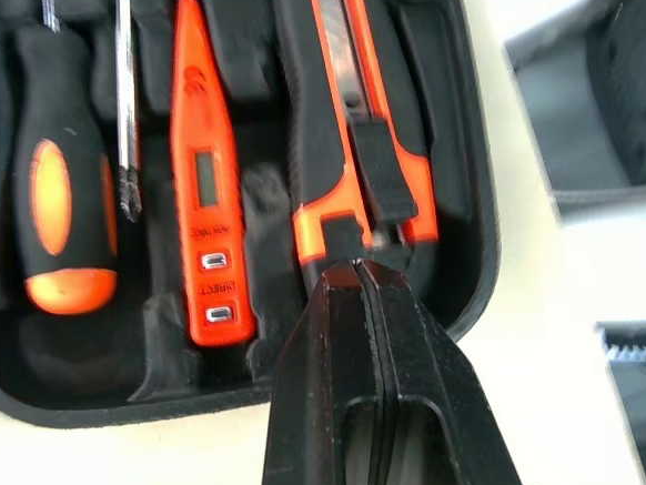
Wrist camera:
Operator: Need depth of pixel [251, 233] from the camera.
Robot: Roughly 4.6 inches
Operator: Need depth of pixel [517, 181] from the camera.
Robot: Roughly 5.7 inches
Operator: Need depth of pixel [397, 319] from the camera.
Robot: Roughly 2.7 inches
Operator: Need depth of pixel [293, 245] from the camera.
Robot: Roughly 4.6 inches
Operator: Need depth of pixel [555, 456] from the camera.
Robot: Roughly 5.0 inches
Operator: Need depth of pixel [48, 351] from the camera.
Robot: Roughly 4.4 inches
